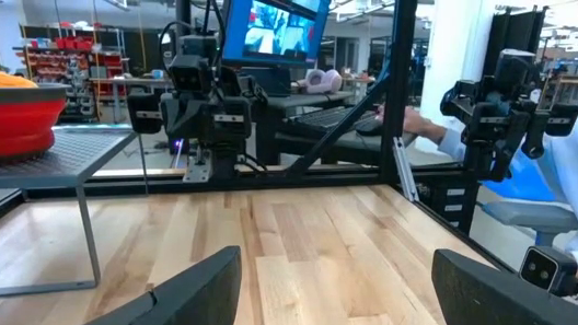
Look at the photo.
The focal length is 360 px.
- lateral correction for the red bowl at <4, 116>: Left
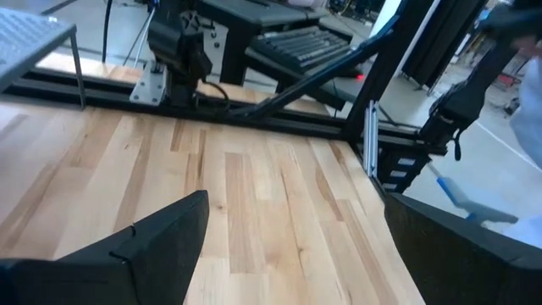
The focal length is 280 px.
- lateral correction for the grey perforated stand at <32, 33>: Left
